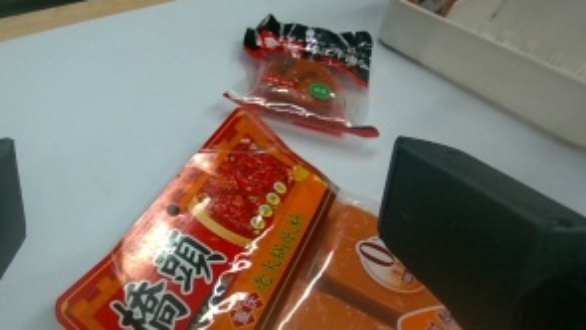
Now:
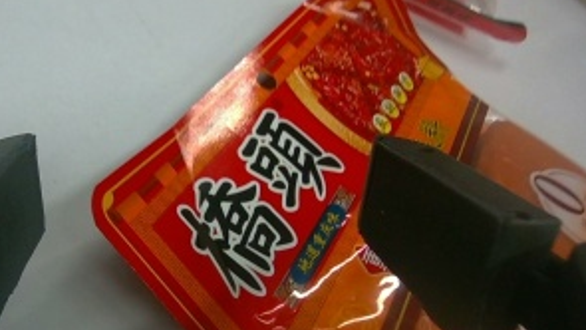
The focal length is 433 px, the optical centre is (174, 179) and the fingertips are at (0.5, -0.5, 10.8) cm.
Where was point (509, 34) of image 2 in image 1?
[369, 133]
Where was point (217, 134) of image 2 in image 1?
[139, 251]
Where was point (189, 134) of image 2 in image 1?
[121, 255]
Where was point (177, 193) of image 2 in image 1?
[111, 294]
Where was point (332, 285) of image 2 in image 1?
out of view
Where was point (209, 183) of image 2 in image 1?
[133, 284]
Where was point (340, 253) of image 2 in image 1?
[219, 316]
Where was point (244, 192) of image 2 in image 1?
[156, 287]
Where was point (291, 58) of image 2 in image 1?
[190, 190]
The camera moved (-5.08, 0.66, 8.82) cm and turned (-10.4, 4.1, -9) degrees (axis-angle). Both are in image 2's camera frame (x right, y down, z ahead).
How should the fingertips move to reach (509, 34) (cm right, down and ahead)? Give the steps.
In image 1: (369, 133)
Lens distortion: small
With the camera's turn undone = (369, 133) rotated by (10.4, -4.1, 9) degrees = (349, 83)
Parallax in x = 349 - 509 = -160 px
Pixels from centre = 349 - 174 = 175 px
Depth = (focal length * move right - pixels from centre * move ahead) / parallax = (433 * (-5.08) - 175 * 8.82) / (-160) = (-2199.64 - 1543.5) / (-160) = -3743.14 / (-160) = 23.4 cm
Right of the camera ~ 18.3 cm
Down from the camera ~ -7.9 cm
Offset = (right, down, depth) - fingertips = (18.3, -7.9, 23.4) - (0.5, -0.5, 10.8) = (17.8, -7.4, 12.6) cm
Would the fingertips close on that exact spot? no
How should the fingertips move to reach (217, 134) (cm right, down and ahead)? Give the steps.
In image 1: (139, 251)
Lens distortion: small
With the camera's turn undone = (139, 251) rotated by (10.4, -4.1, 9) degrees = (104, 164)
Parallax in x = 104 - 217 = -113 px
Pixels from centre = 104 - 174 = -70 px
Depth = (focal length * move right - pixels from centre * move ahead) / parallax = (433 * (-5.08) - (-70) * 8.82) / (-113) = (-2199.64 - (-617.4)) / (-113) = -1582.24 / (-113) = 14.0 cm
Right of the camera = (x - centre x) * depth / focal length = (217 - 174) * 14.0 / 433 = 1.4 cm
Down from the camera = (y - centre y) * depth / focal length = (134 - 179) * 14.0 / 433 = -1.5 cm
Offset = (right, down, depth) - fingertips = (1.4, -1.5, 14.0) - (0.5, -0.5, 10.8) = (0.9, -1.0, 3.2) cm
Would the fingertips close on that exact spot? no
